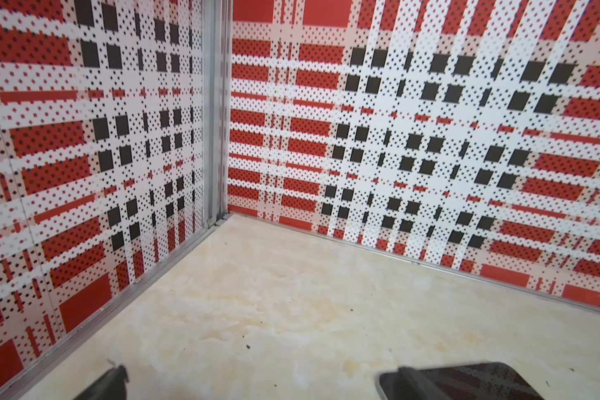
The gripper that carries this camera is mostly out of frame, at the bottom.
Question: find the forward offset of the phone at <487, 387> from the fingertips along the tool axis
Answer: It's 4.1 in.

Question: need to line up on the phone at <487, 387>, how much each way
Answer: I'd say 8.4 in to the right and 6.1 in down.

